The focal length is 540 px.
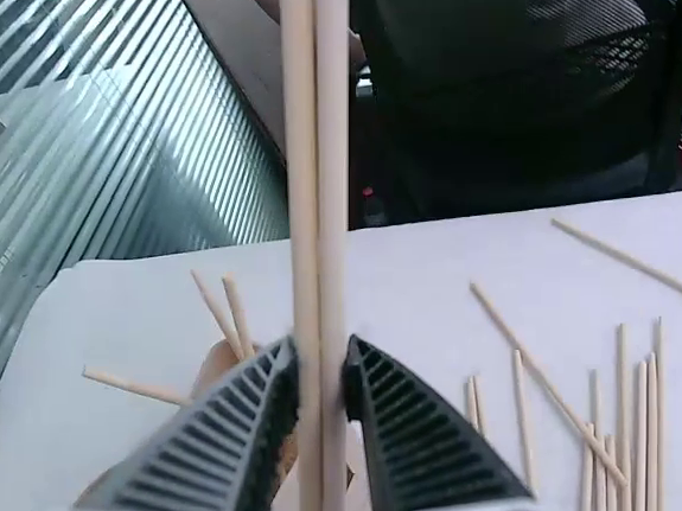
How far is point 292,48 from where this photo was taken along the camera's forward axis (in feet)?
0.36

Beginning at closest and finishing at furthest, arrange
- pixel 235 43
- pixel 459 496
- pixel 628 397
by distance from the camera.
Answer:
pixel 459 496 → pixel 628 397 → pixel 235 43

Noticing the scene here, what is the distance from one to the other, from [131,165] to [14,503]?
1.603 ft

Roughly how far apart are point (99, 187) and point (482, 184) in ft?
1.71

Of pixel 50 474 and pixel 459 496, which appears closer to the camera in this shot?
pixel 459 496

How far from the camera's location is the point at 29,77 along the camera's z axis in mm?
646

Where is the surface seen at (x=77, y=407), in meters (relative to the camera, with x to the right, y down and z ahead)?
(-0.242, 0.140, 0.493)

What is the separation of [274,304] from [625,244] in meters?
0.30

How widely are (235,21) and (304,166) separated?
3.702 feet

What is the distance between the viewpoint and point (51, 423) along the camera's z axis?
1.607 feet

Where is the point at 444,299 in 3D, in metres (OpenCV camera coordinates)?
(0.084, 0.036, 0.444)

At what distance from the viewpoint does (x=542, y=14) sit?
56.3cm

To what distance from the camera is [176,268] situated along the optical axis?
21.94 inches

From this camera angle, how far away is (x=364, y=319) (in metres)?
0.45

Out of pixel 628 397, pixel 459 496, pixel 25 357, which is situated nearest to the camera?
pixel 459 496

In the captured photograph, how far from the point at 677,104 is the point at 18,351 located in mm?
786

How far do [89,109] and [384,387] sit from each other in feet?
2.45

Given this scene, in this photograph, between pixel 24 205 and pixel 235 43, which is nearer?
pixel 24 205

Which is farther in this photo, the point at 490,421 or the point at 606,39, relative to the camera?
the point at 606,39

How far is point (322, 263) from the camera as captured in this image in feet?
0.41

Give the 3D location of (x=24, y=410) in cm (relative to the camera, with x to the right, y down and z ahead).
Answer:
(-29.9, 14.7, 50.4)

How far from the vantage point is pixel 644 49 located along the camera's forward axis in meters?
0.61

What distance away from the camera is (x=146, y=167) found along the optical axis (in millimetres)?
827
